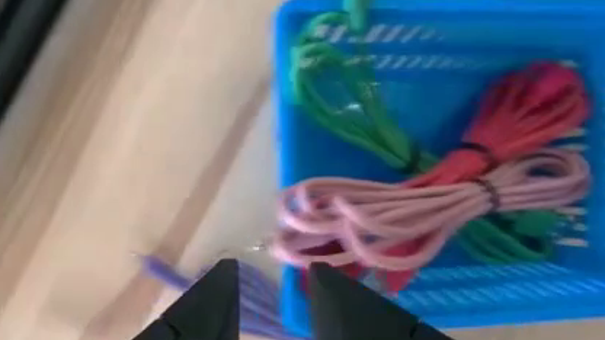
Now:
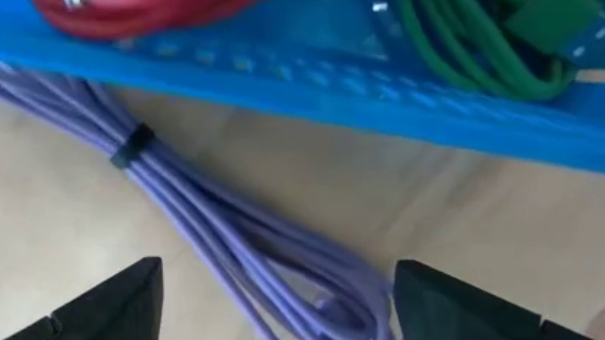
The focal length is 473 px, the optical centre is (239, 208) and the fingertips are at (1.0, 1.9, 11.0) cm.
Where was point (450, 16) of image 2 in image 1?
[483, 234]
